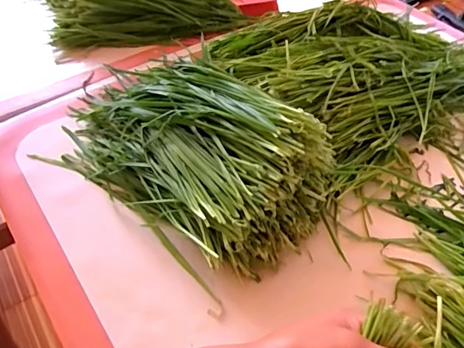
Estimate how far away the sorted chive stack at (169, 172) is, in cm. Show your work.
Edge pixels: (108, 85), (306, 239)
Real size ≈ 28.6 cm
Size in the image = √((306 − 108)² + (239 − 85)²) = 251 px
Focal length ≈ 410 px
Distance from the camera = focal length × real size ÷ size in the image = 410 × 28.6 ÷ 251 = 46.7 cm
